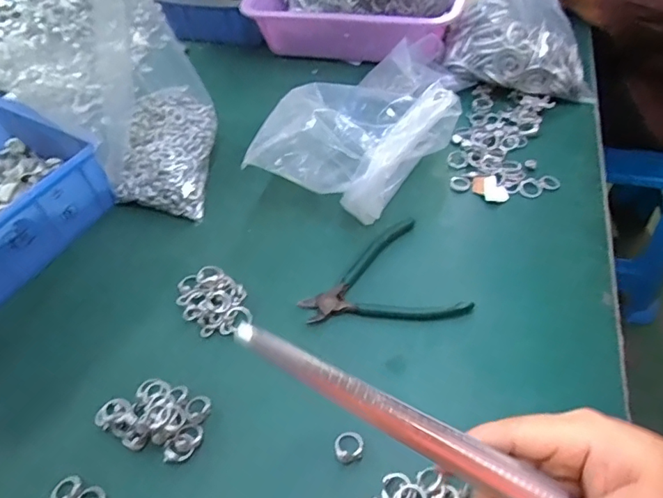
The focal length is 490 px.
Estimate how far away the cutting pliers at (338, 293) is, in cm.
45.5
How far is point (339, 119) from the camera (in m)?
0.495
